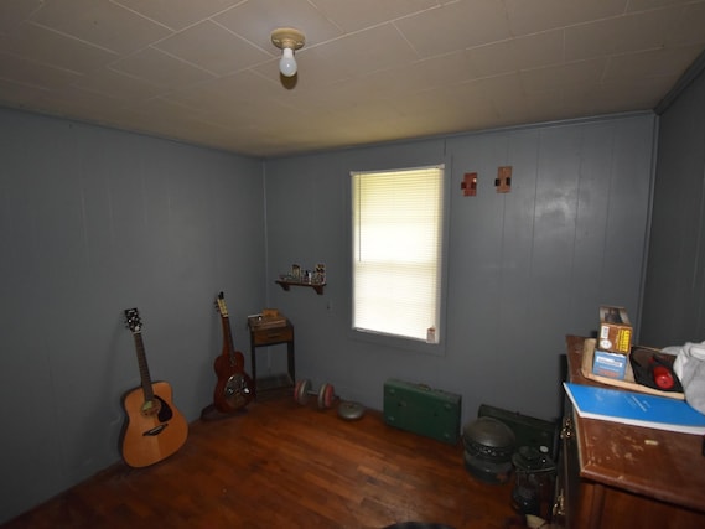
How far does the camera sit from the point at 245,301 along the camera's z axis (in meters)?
3.70

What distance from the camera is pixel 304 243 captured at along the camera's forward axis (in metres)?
3.69

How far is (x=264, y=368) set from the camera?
13.0 ft

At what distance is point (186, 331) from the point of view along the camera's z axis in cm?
308

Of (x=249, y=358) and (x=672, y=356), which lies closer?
(x=672, y=356)

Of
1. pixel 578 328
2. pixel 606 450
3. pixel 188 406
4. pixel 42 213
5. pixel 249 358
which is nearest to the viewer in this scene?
pixel 606 450

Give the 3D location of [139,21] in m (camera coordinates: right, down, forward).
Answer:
(-0.77, -0.88, 1.15)

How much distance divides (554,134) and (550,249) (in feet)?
2.83

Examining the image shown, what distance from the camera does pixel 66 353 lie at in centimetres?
226

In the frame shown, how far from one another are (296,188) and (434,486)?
303 cm

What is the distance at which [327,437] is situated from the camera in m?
3.00

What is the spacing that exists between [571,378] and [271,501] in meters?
2.13

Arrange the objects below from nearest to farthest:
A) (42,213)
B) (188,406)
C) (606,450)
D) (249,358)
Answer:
(606,450) < (42,213) < (188,406) < (249,358)

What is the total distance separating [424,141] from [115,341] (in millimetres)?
3095

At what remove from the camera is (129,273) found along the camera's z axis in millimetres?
2606

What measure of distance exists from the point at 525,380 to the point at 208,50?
10.2ft

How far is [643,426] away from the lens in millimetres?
885

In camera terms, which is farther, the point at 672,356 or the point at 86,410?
the point at 86,410

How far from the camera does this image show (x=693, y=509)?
702 millimetres

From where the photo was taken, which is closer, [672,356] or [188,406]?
[672,356]

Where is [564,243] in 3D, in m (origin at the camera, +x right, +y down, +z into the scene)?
(1.60, -0.16, 2.57)

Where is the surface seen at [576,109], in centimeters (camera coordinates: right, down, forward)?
(147, -102, 223)

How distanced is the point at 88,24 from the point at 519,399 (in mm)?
3529
